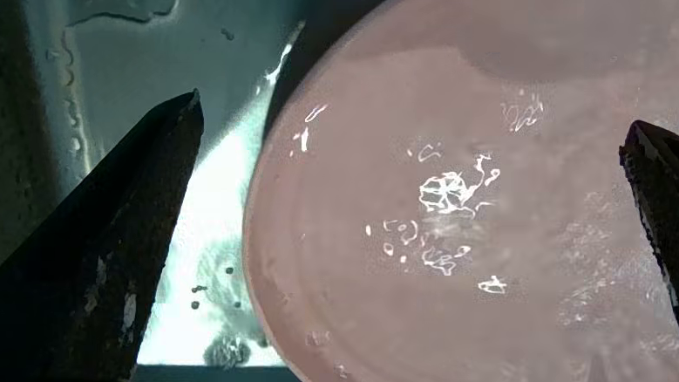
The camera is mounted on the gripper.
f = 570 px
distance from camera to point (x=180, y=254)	7.8 inches
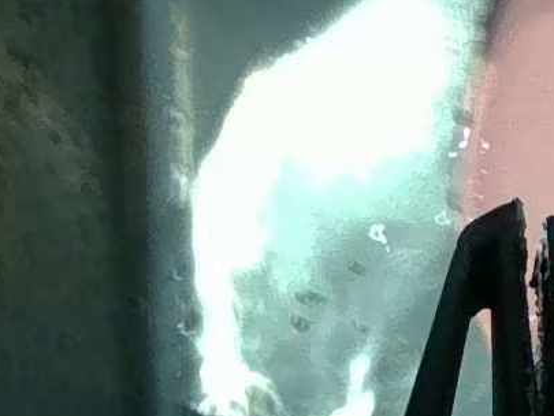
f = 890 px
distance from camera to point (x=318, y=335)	9.1 inches
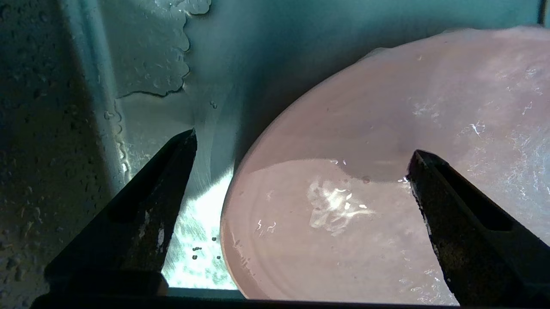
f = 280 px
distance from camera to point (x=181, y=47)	4.4 inches
